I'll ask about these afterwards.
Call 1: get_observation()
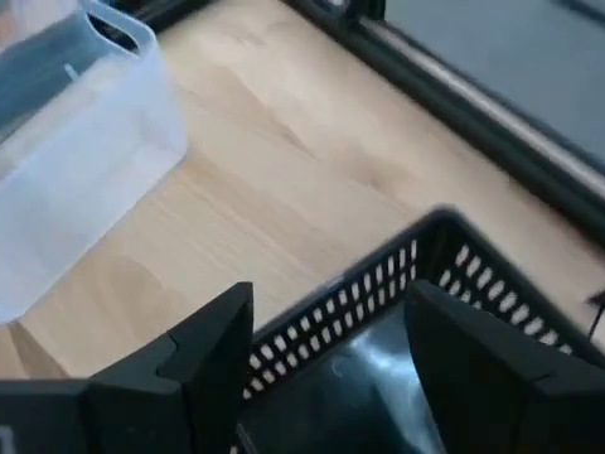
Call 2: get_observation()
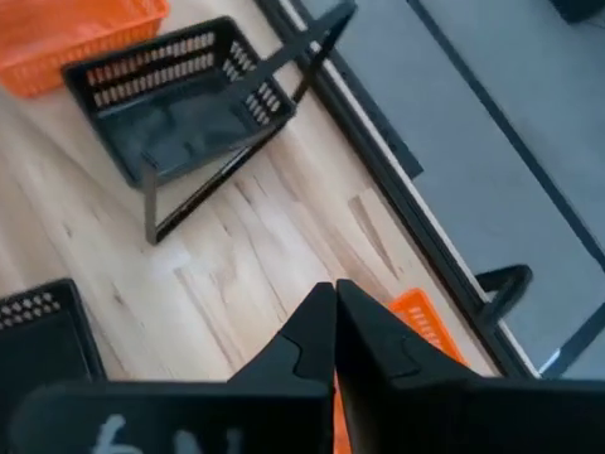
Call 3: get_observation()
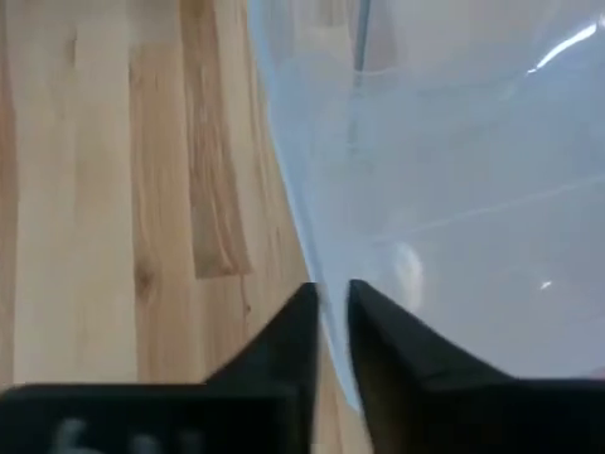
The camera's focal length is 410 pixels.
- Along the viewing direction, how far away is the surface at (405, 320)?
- 0.080 m
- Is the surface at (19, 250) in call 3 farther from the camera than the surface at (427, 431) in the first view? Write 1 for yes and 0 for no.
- 1
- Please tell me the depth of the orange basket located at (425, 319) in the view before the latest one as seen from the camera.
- 0.397 m
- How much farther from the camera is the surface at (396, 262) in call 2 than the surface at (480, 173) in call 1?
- 0.159 m
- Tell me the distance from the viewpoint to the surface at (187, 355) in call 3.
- 0.273 m
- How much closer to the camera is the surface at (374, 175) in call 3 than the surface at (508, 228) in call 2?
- 1.377 m
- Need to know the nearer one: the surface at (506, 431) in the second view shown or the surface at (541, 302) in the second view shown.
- The surface at (506, 431) in the second view shown
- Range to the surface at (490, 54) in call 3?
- 0.309 m
